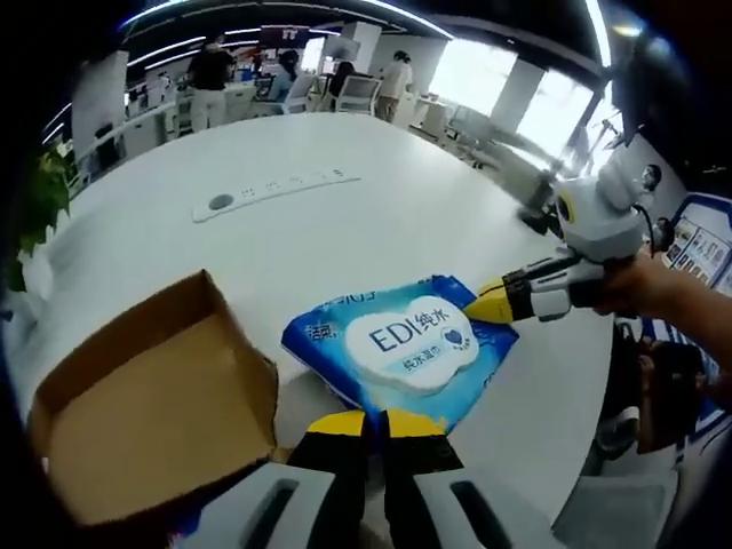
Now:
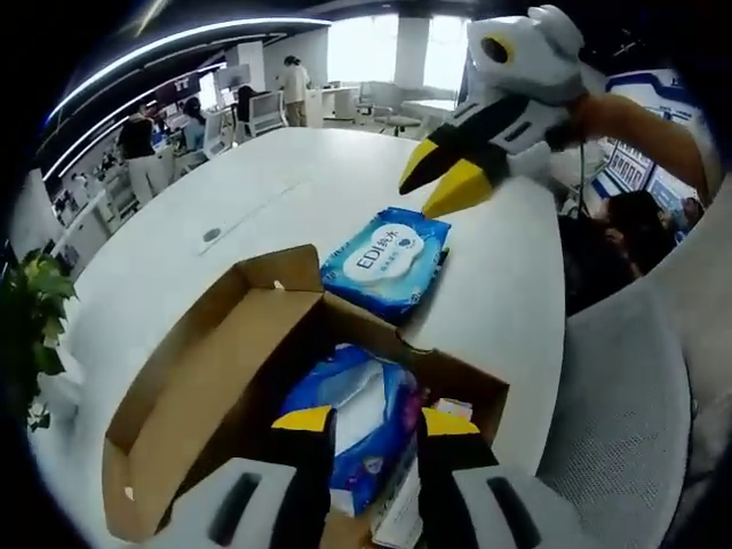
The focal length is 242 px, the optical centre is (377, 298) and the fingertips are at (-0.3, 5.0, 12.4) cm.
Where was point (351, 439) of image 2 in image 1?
out of view
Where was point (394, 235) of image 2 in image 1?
[442, 317]
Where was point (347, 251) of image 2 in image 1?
[366, 305]
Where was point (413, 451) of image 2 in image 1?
out of view
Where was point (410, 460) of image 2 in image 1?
out of view
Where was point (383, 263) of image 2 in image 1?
[412, 356]
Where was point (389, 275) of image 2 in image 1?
[412, 380]
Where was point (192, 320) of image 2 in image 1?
[135, 322]
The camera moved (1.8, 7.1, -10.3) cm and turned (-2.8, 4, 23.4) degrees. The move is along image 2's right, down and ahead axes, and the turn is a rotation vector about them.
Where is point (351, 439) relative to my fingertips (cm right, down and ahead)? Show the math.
Match in image 1: out of view, so can't triangulate
Depth ~ 14.9 cm
Right of the camera ~ -1.8 cm
Down from the camera ~ 10.0 cm
Offset = (right, down, depth) - fingertips = (-1.8, 10.0, 14.9) - (-0.3, 5.0, 12.4) = (-1.5, 5.0, 2.5) cm
Would the fingertips close on that exact spot? no
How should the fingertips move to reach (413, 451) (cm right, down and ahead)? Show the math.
Match in image 1: out of view, so can't triangulate
Depth ~ 15.6 cm
Right of the camera ~ 2.8 cm
Down from the camera ~ 11.6 cm
Offset = (right, down, depth) - fingertips = (2.8, 11.6, 15.6) - (-0.3, 5.0, 12.4) = (3.1, 6.6, 3.2) cm
Would the fingertips close on that exact spot? no
